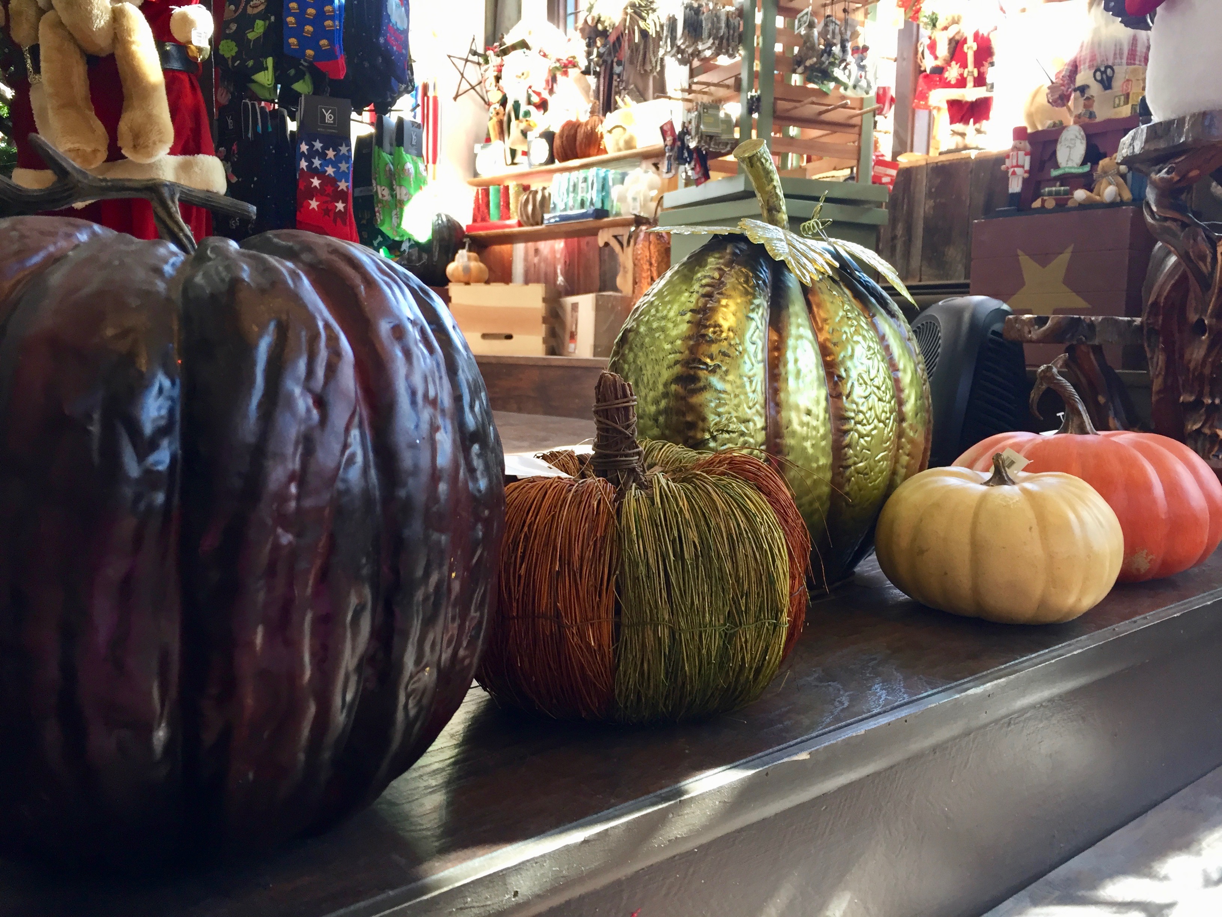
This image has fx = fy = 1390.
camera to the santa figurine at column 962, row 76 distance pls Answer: 378.0 cm or so.
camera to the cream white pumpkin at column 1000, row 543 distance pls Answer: 113.1 cm or so.
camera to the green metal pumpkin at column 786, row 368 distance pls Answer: 113.6 cm or so.
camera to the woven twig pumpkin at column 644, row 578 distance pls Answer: 97.6 cm or so.
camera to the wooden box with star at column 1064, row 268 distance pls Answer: 288.0 cm or so.
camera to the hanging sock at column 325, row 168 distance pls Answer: 252.2 cm or so.
